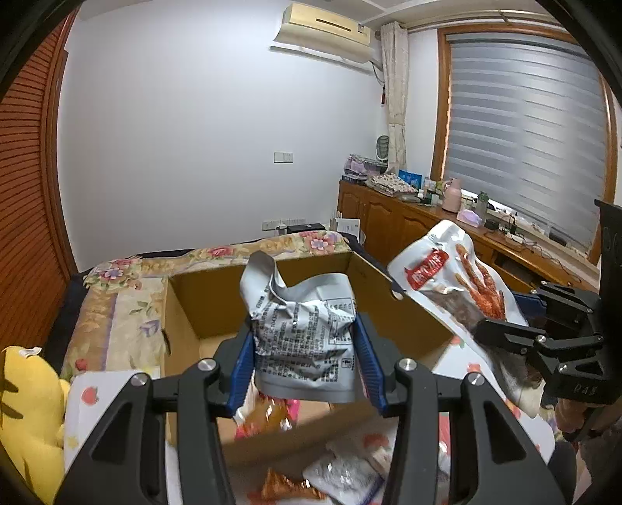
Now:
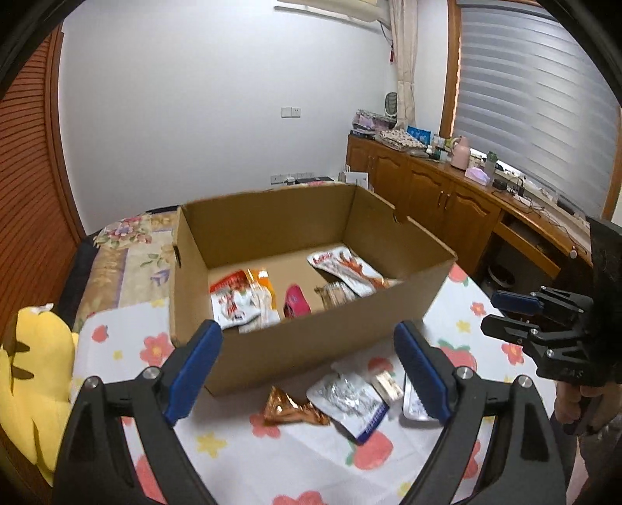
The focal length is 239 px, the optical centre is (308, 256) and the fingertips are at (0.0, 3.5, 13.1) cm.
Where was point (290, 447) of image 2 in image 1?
out of view
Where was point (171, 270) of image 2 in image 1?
[160, 344]
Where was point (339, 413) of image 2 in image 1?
[336, 490]
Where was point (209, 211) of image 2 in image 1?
[198, 282]
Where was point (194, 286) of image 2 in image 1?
[184, 361]
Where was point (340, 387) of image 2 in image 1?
[336, 467]
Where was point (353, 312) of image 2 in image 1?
[347, 408]
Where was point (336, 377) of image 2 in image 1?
[332, 457]
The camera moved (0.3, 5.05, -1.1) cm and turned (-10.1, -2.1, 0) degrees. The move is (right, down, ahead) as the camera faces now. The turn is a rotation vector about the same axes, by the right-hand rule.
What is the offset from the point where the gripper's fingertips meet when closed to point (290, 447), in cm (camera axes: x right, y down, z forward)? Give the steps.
In image 1: out of view, so can't triangulate
Depth ≈ 18.1 cm
Right of the camera ≈ -1.9 cm
Down from the camera ≈ 19.1 cm
Offset = (right, down, depth) - fingertips = (-1.9, 19.1, 18.1) - (0.0, 3.5, 13.1) = (-1.9, 15.6, 5.0) cm
If I closed now, would that point be between the fingertips? no
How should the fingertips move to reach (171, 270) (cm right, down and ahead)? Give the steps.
In image 1: (160, 344)
Lens distortion: too large to triangulate
Depth ≈ 20.0 cm
Right of the camera ≈ -13.1 cm
Down from the camera ≈ 1.3 cm
Offset = (right, down, depth) - fingertips = (-13.1, 1.3, 20.0) - (0.0, 3.5, 13.1) = (-13.1, -2.2, 6.9) cm
If I closed now, would that point be between the fingertips? no
